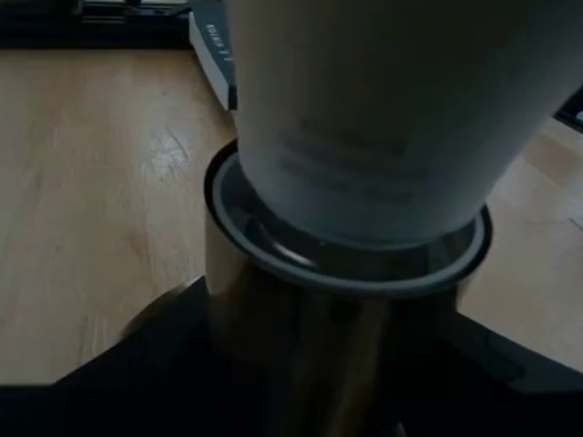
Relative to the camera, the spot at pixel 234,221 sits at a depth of 6.0 cm.
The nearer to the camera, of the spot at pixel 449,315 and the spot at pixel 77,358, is the spot at pixel 449,315.
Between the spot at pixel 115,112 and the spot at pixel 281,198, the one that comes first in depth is the spot at pixel 281,198.
